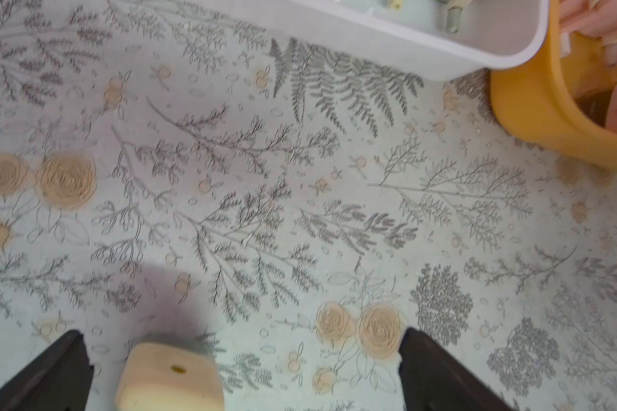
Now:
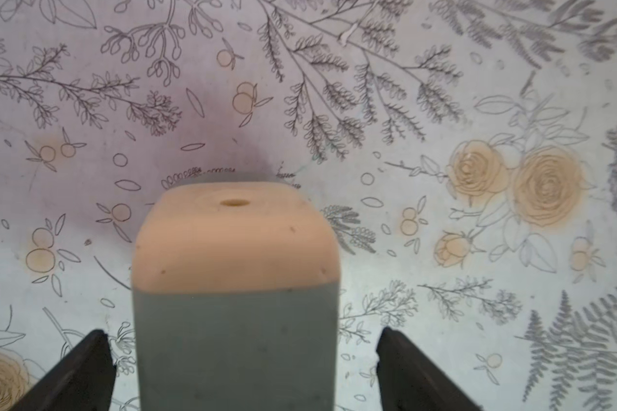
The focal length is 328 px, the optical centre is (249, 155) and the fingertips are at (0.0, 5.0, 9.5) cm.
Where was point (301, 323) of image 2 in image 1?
out of view
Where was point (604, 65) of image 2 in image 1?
[400, 250]
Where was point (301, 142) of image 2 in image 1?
[219, 311]
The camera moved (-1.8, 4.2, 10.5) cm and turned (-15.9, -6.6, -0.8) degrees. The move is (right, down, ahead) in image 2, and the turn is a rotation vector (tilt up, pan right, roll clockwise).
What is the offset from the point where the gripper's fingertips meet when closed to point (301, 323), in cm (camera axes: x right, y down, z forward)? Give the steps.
Match in image 1: out of view, so can't triangulate
Depth ≈ 7.9 cm
Right of the camera ≈ 1.3 cm
Down from the camera ≈ 3.8 cm
Offset = (right, down, depth) − fingertips = (1.3, 3.8, 7.9) − (0.0, 5.0, 9.5) = (1.3, -1.2, -1.6) cm
If I closed now, would that point be between the fingertips? no
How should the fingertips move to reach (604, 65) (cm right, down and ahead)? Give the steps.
Match in image 1: (400, 250)
Lens distortion: small
Corrected for the turn = (400, 250) rotated by (15.9, 6.6, 0.8) degrees = (440, 162)
Disparity in x = 440 − 604 = -164 px
Pixels from centre = 440 − 249 = 191 px
Depth = (focal length × move right − pixels from centre × move ahead) / disparity = (328 × (-1.8) − 191 × 10.5) / (-164) = (-590.4 − 2005.5) / (-164) = -2595.9 / (-164) = 15.8 cm
Right of the camera ≈ 17.2 cm
Down from the camera ≈ -4.1 cm
Offset = (right, down, depth) − fingertips = (17.2, -4.1, 15.8) − (0.0, 5.0, 9.5) = (17.2, -9.1, 6.3) cm
If I closed now, would that point be between the fingertips? no
